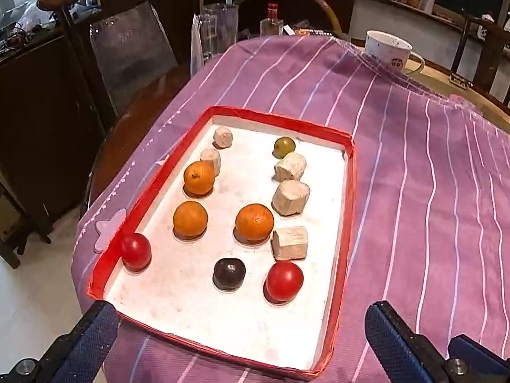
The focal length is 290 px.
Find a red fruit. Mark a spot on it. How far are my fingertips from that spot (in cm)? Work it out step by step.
Where the fingertips would meet: at (241, 293), depth ≈ 13.1 cm
Red fruit: at (284, 280), depth ≈ 23.3 cm
Ahead = object depth − fingertip depth = 23.3 − 13.1 = 10.2 cm
Right of the fingertips ≈ 3.5 cm
Down from the fingertips ≈ 1.7 cm
Straight-line distance = √(ahead² + right² + down²) = √(10.2² + 3.5² + 1.7²) = 10.9 cm
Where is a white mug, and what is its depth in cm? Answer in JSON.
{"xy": [390, 49], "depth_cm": 45.1}
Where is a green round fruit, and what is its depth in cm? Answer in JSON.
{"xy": [284, 144], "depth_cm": 34.9}
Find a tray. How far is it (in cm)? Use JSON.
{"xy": [172, 299], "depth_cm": 24.7}
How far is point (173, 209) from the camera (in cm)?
31.1
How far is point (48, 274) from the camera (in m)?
1.091
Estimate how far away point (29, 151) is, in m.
0.937
